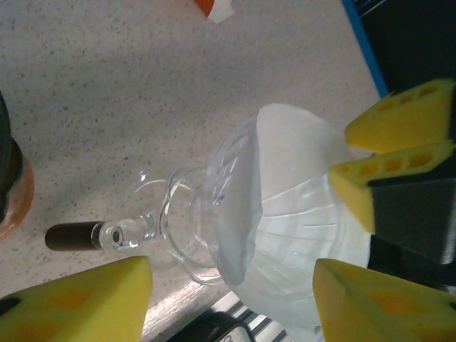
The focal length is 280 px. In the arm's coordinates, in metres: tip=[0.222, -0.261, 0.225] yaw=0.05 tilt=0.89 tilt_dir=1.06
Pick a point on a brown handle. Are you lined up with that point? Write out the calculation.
Brown handle: at (64, 236)
Spot straight below the gripper: (113, 249)
Gap right in the image ≈ -0.045 m
Gap up in the image ≈ 0.011 m
Image right, in the arm's axes = (cos(yaw), sin(yaw)) = (cos(0.05), sin(0.05)) = (0.999, 0.050)
Image up, in the arm's axes = (-sin(yaw), cos(yaw)) = (-0.050, 0.999)
Move = gap right × image right + gap up × image up = -0.045 × (0.999, 0.050) + 0.011 × (-0.050, 0.999) = (-0.046, 0.009) m
Target = tip + move = (0.222, -0.261) + (-0.046, 0.009) = (0.176, -0.252) m
Length of the move = √((-0.046)² + 0.009²) = 0.047 m
Lined up (within 0.02 m)? 0.047 ≥ 0.02, so no
